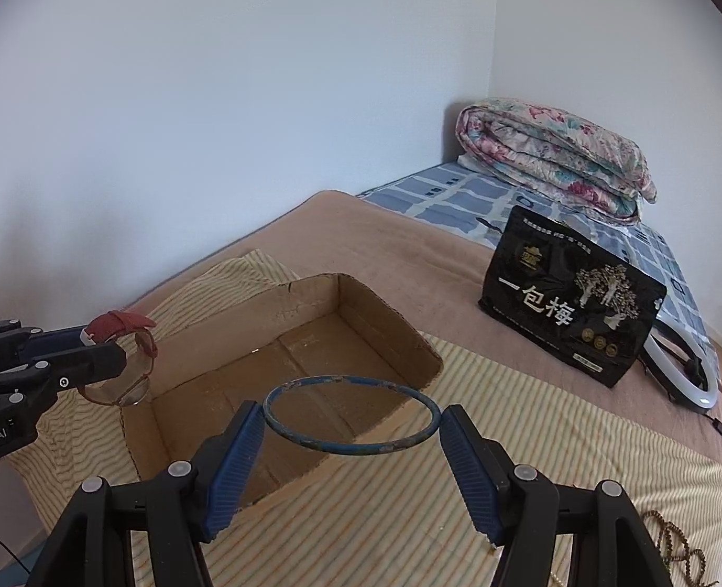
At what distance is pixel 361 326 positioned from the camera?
0.35 meters

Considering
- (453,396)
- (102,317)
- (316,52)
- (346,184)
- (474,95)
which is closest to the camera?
(102,317)

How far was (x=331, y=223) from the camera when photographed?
58.4 centimetres

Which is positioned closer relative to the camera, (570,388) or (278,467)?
(278,467)

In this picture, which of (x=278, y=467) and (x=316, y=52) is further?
(x=316, y=52)

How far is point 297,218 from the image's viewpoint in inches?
23.25

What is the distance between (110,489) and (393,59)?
88.6 centimetres

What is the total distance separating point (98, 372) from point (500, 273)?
16.50 inches

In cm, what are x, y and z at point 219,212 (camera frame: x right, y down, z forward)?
(-23.1, -13.8, 48.6)

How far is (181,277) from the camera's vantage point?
43.5cm

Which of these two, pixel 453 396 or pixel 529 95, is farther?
pixel 529 95

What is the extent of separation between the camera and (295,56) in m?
0.45

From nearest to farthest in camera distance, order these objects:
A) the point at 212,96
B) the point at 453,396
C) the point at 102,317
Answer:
1. the point at 102,317
2. the point at 453,396
3. the point at 212,96

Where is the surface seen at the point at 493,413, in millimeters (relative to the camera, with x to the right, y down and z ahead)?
(137, 120, 294)

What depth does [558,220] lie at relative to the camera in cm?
79.5

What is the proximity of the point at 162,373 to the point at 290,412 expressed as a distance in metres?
0.14

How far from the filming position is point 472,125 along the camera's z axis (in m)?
0.96

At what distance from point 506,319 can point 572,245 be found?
0.14 metres

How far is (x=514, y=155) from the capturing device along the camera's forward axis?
94.3 centimetres

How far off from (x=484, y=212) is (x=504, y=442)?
2.010 ft

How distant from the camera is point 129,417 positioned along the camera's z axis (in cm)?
20.3

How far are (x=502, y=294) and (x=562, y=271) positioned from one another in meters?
0.09

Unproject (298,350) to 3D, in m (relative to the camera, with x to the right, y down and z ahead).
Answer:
(-0.066, 0.060, 0.335)
